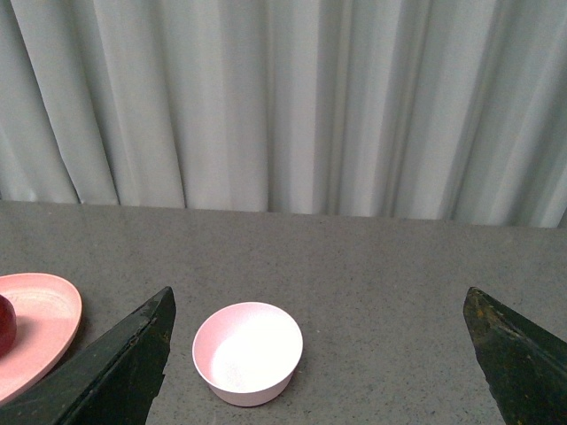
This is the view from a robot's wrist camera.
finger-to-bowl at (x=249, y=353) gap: 36 cm
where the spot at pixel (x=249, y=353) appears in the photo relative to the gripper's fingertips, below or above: below
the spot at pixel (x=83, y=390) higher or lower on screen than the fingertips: lower
